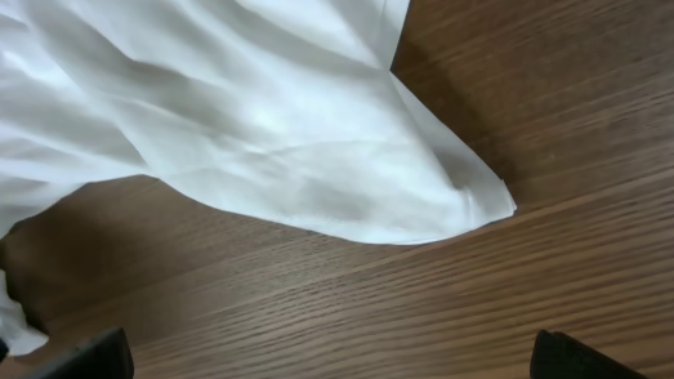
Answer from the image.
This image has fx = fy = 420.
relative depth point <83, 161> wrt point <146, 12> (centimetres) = 5.1
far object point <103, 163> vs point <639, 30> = point <103, 163>
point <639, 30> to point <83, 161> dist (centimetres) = 28.9
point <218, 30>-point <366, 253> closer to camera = point <218, 30>
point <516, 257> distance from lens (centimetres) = 22.6
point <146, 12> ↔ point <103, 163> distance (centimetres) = 9.6
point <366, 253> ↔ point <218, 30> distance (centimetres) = 14.1
